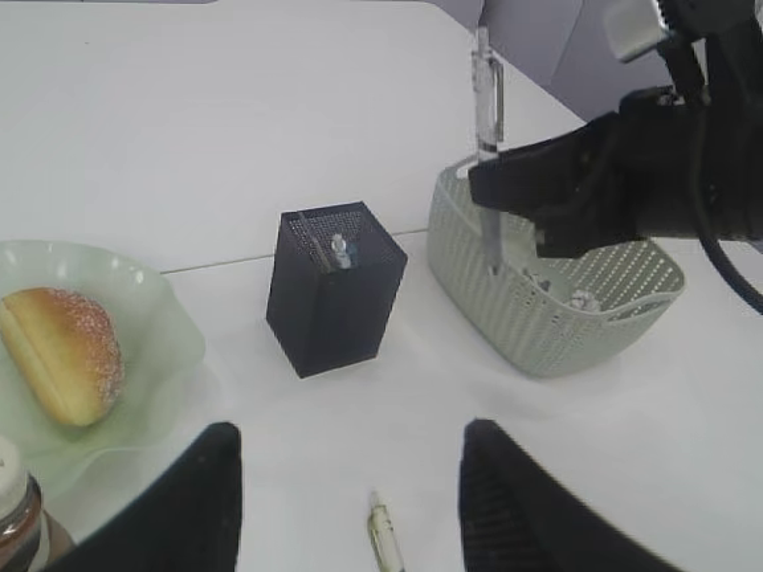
(1) What is the remaining forward travel for the fingers to reach the black pen holder at pixel (341, 264)?
Solution: 32.0 cm
(2) Measure the sideways offset of the black pen holder at pixel (341, 264) from the jaws.
Solution: 0.4 cm left
